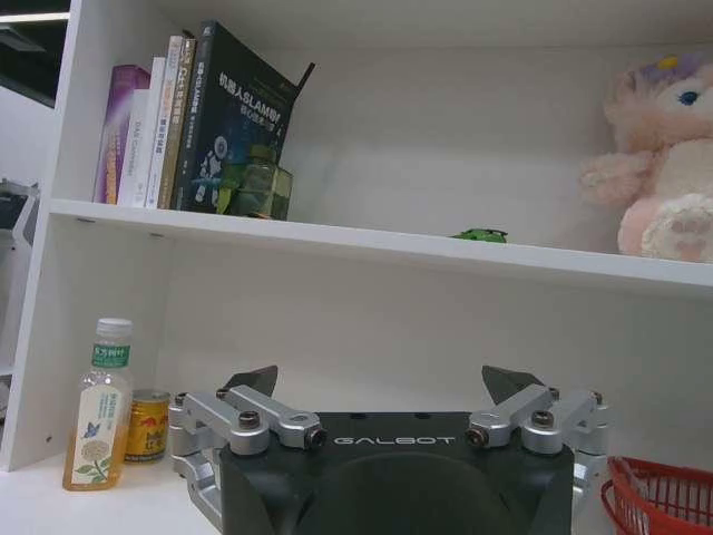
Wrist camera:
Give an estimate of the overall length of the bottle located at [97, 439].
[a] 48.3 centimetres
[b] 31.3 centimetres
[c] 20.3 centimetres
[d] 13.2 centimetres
[c]
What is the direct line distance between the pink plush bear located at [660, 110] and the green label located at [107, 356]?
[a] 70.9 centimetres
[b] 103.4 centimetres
[a]
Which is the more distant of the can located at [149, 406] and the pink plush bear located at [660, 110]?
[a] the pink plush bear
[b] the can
[b]
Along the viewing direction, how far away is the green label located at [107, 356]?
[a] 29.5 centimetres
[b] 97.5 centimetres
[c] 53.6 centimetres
[c]
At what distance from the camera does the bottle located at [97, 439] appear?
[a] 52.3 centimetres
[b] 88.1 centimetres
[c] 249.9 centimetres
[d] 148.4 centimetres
[a]
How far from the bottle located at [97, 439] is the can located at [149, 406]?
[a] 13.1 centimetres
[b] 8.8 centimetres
[b]
